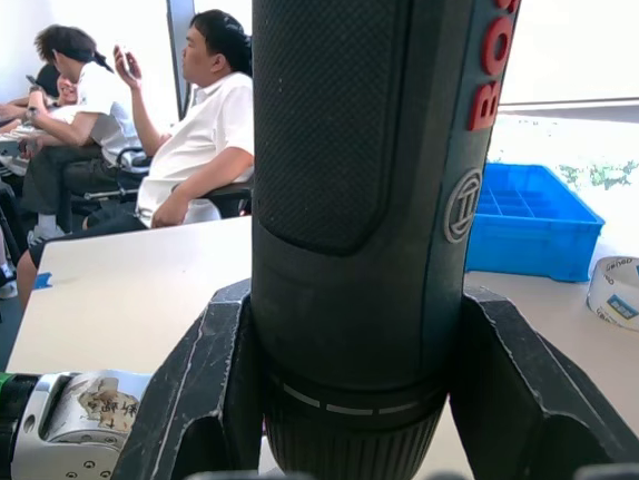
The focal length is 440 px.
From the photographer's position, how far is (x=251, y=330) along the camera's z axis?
2.95 inches

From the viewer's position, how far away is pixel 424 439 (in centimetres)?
8.0

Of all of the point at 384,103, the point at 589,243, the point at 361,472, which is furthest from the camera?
the point at 589,243

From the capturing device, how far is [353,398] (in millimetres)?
71

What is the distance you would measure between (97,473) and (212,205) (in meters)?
1.041

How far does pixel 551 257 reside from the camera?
1.592 ft

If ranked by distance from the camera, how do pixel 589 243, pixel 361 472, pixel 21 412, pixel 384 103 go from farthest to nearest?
pixel 589 243 > pixel 21 412 > pixel 361 472 > pixel 384 103

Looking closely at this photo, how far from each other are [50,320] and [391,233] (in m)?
0.478

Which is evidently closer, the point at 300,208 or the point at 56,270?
the point at 300,208

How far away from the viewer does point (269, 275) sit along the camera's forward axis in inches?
2.70

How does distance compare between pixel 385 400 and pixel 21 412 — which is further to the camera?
pixel 21 412

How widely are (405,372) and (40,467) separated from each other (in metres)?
0.219

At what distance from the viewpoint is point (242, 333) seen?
0.070 meters

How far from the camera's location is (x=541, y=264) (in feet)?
1.611

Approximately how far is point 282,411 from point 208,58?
1.480 metres

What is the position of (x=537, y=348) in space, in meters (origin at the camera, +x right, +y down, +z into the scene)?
(0.033, 0.016, 0.065)

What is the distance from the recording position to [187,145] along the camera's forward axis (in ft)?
4.350

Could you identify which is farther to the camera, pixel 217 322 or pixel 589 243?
pixel 589 243

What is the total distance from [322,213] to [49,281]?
55.4 centimetres

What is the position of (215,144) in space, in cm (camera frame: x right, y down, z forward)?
(-31.0, -28.3, 129.4)

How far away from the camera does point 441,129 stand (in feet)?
0.184

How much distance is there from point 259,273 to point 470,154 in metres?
0.037

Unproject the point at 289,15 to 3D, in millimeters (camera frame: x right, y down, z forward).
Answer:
(-4, -29, 56)
